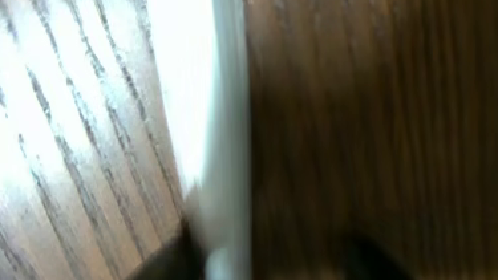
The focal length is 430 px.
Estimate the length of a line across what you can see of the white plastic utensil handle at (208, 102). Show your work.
Actual size ~ 1.6 cm
Opposite edges: (164, 107), (247, 99)
Size in pixels = sqrt((247 - 164)**2 + (107 - 99)**2) = 83 px
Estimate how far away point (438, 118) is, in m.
0.084
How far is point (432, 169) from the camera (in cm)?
8.8
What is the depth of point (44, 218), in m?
0.092
